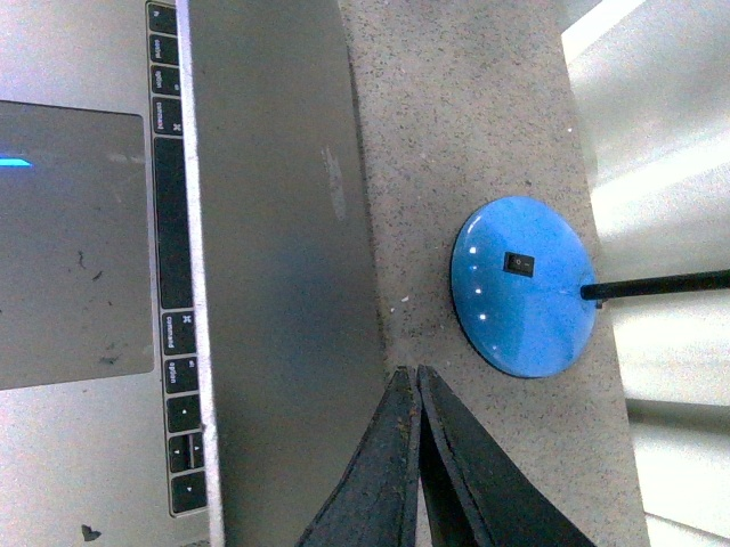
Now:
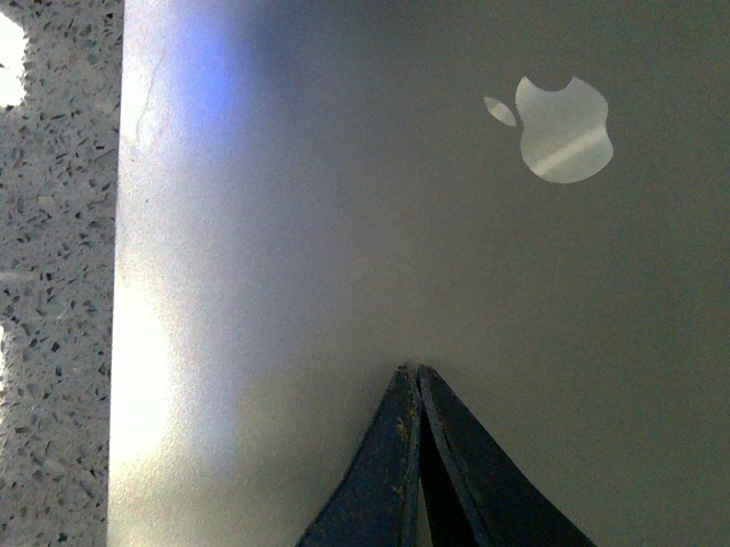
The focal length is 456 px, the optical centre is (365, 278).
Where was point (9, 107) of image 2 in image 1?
out of view
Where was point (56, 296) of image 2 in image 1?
out of view
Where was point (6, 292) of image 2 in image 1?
out of view
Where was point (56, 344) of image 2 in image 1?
out of view
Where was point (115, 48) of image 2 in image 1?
out of view
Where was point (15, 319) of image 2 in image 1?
out of view
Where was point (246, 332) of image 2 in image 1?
out of view
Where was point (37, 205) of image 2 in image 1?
out of view
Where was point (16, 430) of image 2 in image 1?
out of view
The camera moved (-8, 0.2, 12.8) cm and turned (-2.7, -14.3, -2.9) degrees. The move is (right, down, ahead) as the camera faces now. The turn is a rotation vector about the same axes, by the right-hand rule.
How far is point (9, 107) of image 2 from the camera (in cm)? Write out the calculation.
Match in image 1: out of view, so can't triangulate
Estimated depth ≈ 10.5 cm
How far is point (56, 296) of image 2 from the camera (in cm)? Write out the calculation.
Match in image 1: out of view, so can't triangulate
Estimated depth ≈ 10.1 cm
